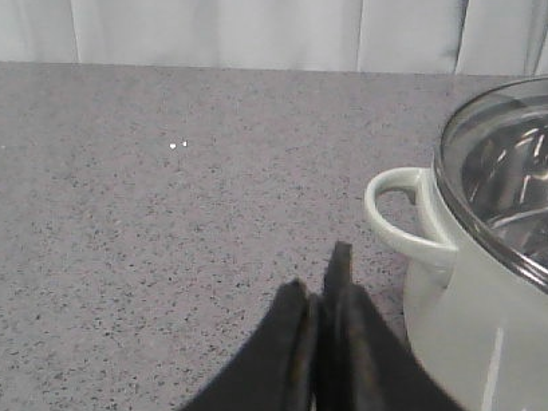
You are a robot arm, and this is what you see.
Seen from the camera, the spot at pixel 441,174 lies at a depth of 323 mm.
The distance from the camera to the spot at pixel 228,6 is 734 mm.
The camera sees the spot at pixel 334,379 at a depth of 104 mm.
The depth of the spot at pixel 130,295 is 461 mm.
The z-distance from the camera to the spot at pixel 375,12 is 720 mm.
